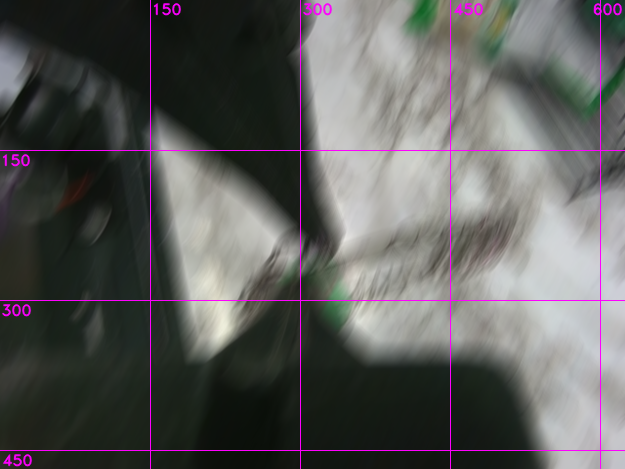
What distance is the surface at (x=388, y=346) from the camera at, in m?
It's 0.409 m away.
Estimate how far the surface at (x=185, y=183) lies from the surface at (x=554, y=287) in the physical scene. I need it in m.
approx 0.451 m
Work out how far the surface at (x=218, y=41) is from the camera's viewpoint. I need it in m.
About 0.088 m.
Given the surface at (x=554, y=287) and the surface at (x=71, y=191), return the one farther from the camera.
The surface at (x=71, y=191) is the more distant one.
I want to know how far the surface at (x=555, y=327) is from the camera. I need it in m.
I'd say 0.405 m.
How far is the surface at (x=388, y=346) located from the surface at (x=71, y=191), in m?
Looks like 0.431 m.
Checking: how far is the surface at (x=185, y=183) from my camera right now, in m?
Close to 0.486 m.
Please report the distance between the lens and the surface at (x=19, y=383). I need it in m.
I'd estimate 0.032 m.
